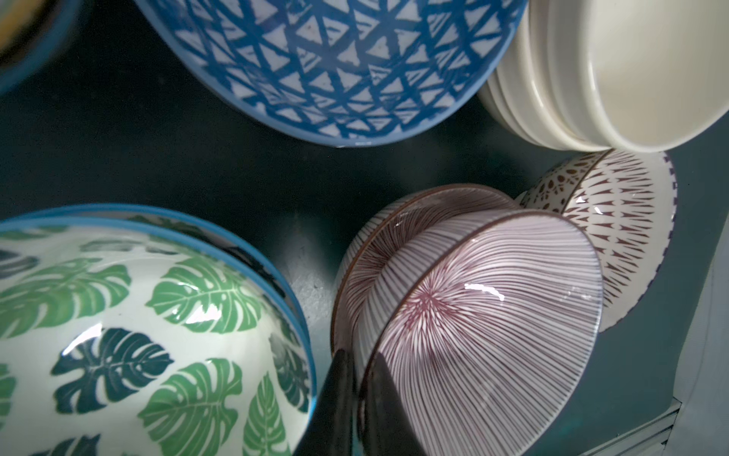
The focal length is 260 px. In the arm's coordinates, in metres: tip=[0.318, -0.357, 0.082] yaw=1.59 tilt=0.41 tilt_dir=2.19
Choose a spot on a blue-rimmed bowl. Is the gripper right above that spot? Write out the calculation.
Blue-rimmed bowl: pixel (229, 238)
Going straight down, the gripper lands at: (324, 282)
Gap right in the image ≈ -0.041 m
Gap up in the image ≈ 0.047 m
Image right, in the arm's axes = (cos(yaw), sin(yaw)) = (cos(1.59), sin(1.59)) = (-0.019, 1.000)
Image up, in the arm's axes = (-sin(yaw), cos(yaw)) = (-1.000, -0.019)
Move = gap right · image right + gap up · image up = -0.041 · (-0.019, 1.000) + 0.047 · (-1.000, -0.019) = (-0.046, -0.042) m
Goal = tip + move = (0.318, -0.357) + (-0.046, -0.042) = (0.272, -0.399) m
Distance to move = √((-0.046)² + (-0.042)²) = 0.062 m
Lined up (within 0.02 m)? 0.062 ≥ 0.02, so no
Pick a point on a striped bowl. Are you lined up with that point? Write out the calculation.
Striped bowl: pixel (479, 319)
Going straight down, the gripper lands at: (324, 282)
Gap right in the image ≈ 0.077 m
Gap up in the image ≈ -0.011 m
Image right, in the arm's axes = (cos(yaw), sin(yaw)) = (cos(1.59), sin(1.59)) = (-0.019, 1.000)
Image up, in the arm's axes = (-sin(yaw), cos(yaw)) = (-1.000, -0.019)
Move = gap right · image right + gap up · image up = 0.077 · (-0.019, 1.000) + (-0.011) · (-1.000, -0.019) = (0.010, 0.077) m
Goal = tip + move = (0.318, -0.357) + (0.010, 0.077) = (0.328, -0.280) m
Distance to move = √(0.010² + 0.077²) = 0.078 m
Lined up (within 0.02 m)? 0.078 ≥ 0.02, so no
